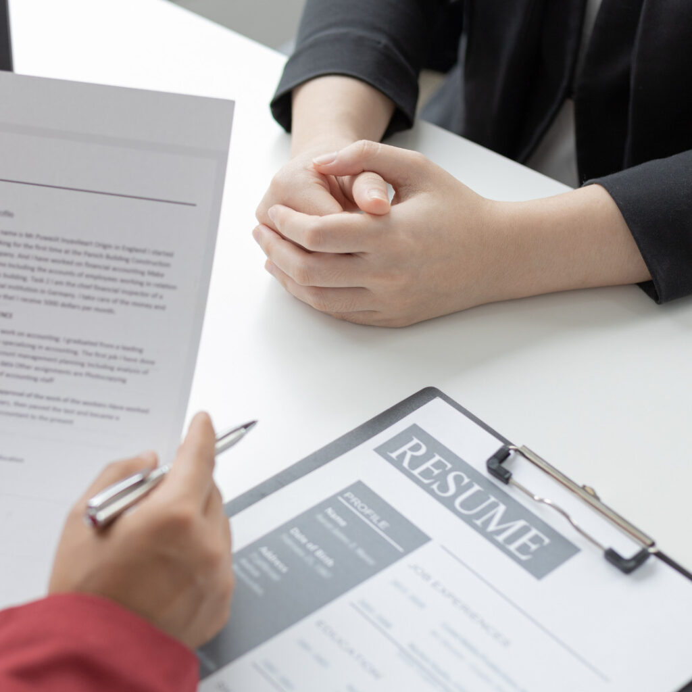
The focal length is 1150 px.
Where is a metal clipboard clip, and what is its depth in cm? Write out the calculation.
Pixel: (584, 496)
Edge pixels: (495, 452), (647, 557)
Apparent size = sqrt((647 - 495)^2 + (557 - 452)^2) = 185 px
True size ≈ 10.8 cm
Depth = focal length * true size / apparent size = 1150 * 10.8 / 185 = 67.1 cm
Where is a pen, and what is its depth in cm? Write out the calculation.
Pixel: (145, 483)
Edge pixels: (84, 517), (256, 422)
Apparent size = sqrt((256 - 84)^2 + (517 - 422)^2) = 196 px
True size ≈ 9.8 cm
Depth = focal length * true size / apparent size = 1150 * 9.8 / 196 = 57.5 cm
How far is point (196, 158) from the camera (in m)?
0.597
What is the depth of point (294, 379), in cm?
74.8
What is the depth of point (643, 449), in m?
0.725
